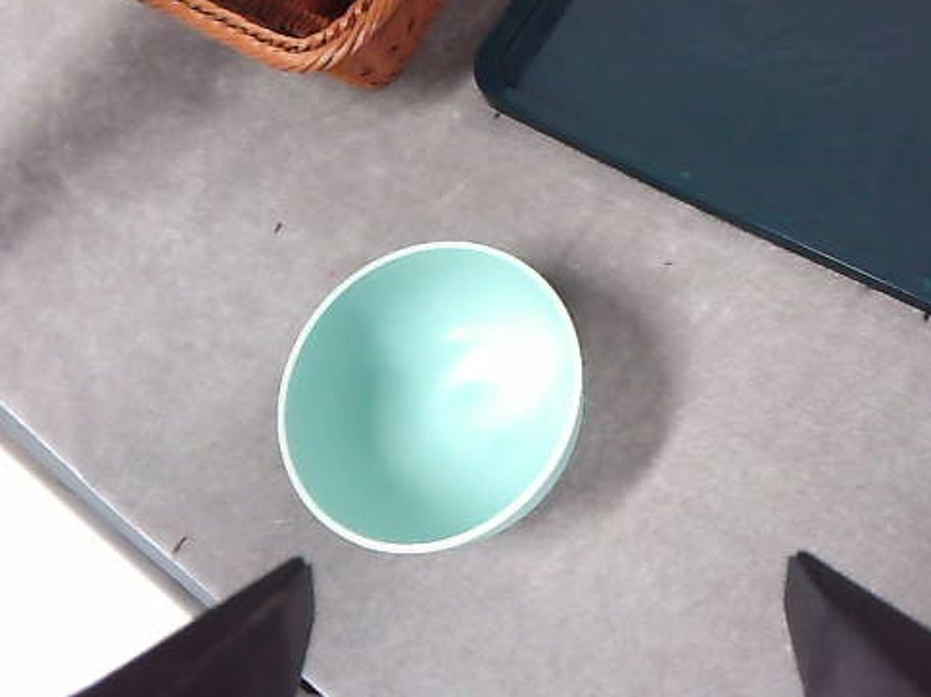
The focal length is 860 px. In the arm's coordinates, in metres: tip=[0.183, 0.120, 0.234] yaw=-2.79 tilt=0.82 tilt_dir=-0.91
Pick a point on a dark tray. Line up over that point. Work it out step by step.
Dark tray: pixel (903, 95)
Where the gripper would land: (728, 681)
Gap right in the image ≈ 0.090 m
Gap up in the image ≈ 0.228 m
Image right, in the arm's axes = (cos(yaw), sin(yaw)) = (cos(-2.79), sin(-2.79)) = (-0.939, -0.344)
Image up, in the arm's axes = (-sin(yaw), cos(yaw)) = (0.344, -0.939)
Move = gap right × image right + gap up × image up = 0.090 × (-0.939, -0.344) + 0.228 × (0.344, -0.939) = (-0.006, -0.245) m
New position = tip + move = (0.183, 0.120) + (-0.006, -0.245) = (0.177, -0.125) m
Length of the move = √((-0.006)² + (-0.245)²) = 0.245 m
Lined up already (within 0.02 m)? 0.245 ≥ 0.02, so no
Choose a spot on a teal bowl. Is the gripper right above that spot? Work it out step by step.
Teal bowl: pixel (429, 402)
Where the gripper would land: (728, 681)
Gap right in the image ≈ -0.117 m
Gap up in the image ≈ 0.114 m
Image right, in the arm's axes = (cos(yaw), sin(yaw)) = (cos(-2.79), sin(-2.79)) = (-0.939, -0.344)
Image up, in the arm's axes = (-sin(yaw), cos(yaw)) = (0.344, -0.939)
Move = gap right × image right + gap up × image up = -0.117 × (-0.939, -0.344) + 0.114 × (0.344, -0.939) = (0.149, -0.067) m
New position = tip + move = (0.183, 0.120) + (0.149, -0.067) = (0.332, 0.053) m
Length of the move = √(0.149² + (-0.067)²) = 0.163 m
Lined up (within 0.02 m)? 0.163 ≥ 0.02, so no
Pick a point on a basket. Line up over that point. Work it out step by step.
Basket: pixel (365, 43)
Where the gripper would land: (728, 681)
Gap right in the image ≈ -0.130 m
Gap up in the image ≈ 0.263 m
Image right, in the arm's axes = (cos(yaw), sin(yaw)) = (cos(-2.79), sin(-2.79)) = (-0.939, -0.344)
Image up, in the arm's axes = (-sin(yaw), cos(yaw)) = (0.344, -0.939)
Move = gap right × image right + gap up × image up = -0.130 × (-0.939, -0.344) + 0.263 × (0.344, -0.939) = (0.213, -0.202) m
New position = tip + move = (0.183, 0.120) + (0.213, -0.202) = (0.396, -0.082) m
Length of the move = √(0.213² + (-0.202)²) = 0.294 m
Lined up already (within 0.02 m)? 0.294 ≥ 0.02, so no
